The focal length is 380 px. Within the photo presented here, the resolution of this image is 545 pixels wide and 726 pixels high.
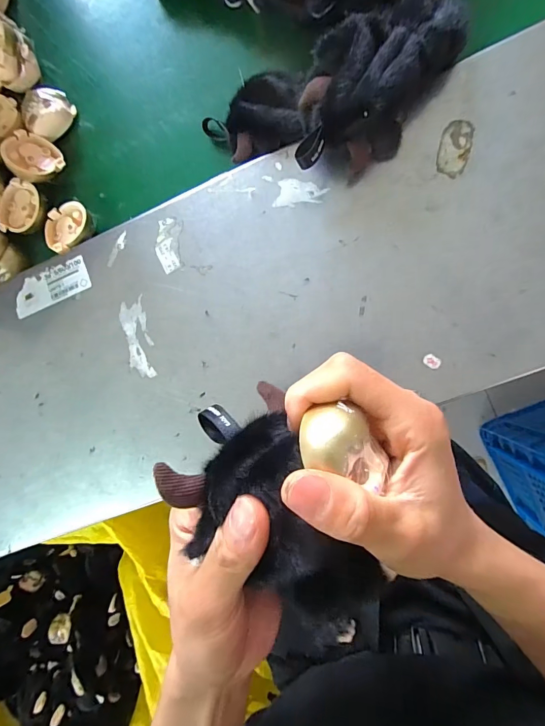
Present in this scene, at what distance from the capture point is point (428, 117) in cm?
29.8

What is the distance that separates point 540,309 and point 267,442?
0.240 meters

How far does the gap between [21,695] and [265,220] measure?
829mm

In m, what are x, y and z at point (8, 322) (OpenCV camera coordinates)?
(-0.247, -0.038, 0.351)

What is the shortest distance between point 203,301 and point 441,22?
25.6cm

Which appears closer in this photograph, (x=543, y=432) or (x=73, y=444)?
(x=73, y=444)

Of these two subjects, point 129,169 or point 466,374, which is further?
point 129,169

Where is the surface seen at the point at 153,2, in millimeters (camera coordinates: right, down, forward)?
(-114, -347, 356)

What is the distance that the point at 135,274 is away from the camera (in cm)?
33.4

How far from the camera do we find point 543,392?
933 millimetres

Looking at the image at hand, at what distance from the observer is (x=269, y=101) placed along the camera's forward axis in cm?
30.2

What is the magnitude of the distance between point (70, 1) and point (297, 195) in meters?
0.327

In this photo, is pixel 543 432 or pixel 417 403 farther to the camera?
pixel 543 432

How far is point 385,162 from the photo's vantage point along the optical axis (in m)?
0.302

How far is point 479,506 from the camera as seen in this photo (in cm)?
44.4

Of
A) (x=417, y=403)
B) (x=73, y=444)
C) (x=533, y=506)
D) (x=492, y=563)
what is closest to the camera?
(x=417, y=403)

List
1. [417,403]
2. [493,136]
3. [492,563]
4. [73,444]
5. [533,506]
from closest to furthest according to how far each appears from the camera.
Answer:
[417,403] → [492,563] → [493,136] → [73,444] → [533,506]

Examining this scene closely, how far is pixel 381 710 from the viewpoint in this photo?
282 millimetres

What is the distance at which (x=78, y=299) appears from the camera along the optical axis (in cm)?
34.3

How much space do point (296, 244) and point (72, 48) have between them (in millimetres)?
321

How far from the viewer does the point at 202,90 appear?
35.3 cm

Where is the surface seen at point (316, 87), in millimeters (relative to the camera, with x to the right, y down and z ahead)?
(31, -196, 267)

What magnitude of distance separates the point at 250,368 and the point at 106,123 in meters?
0.288
